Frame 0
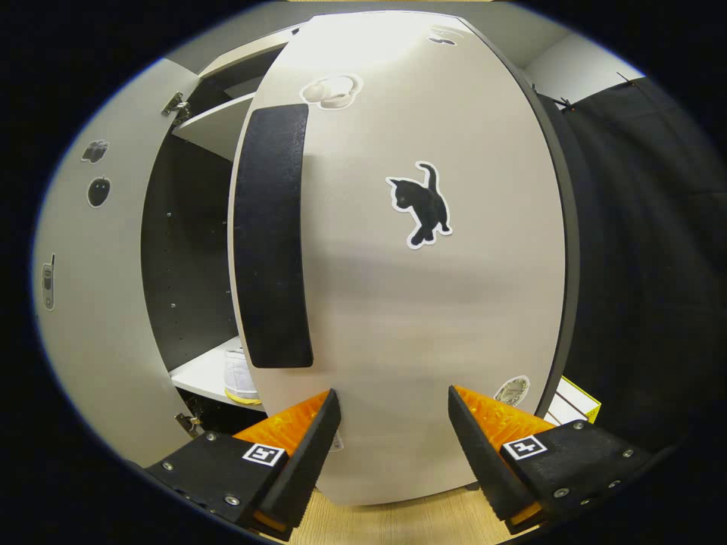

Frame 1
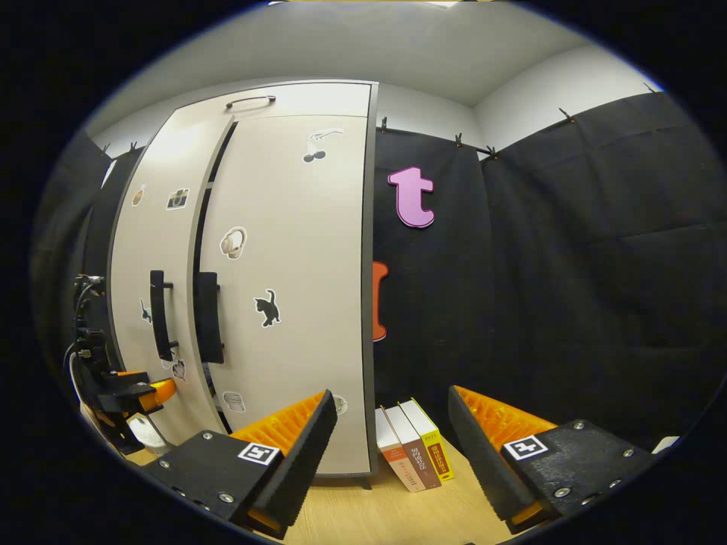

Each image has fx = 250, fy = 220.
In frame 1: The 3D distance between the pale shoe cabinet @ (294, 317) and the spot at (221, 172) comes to 32cm.
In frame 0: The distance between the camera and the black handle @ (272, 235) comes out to 11cm.
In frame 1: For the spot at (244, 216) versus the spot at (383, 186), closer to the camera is the spot at (244, 216).
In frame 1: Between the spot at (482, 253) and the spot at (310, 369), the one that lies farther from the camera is the spot at (482, 253).
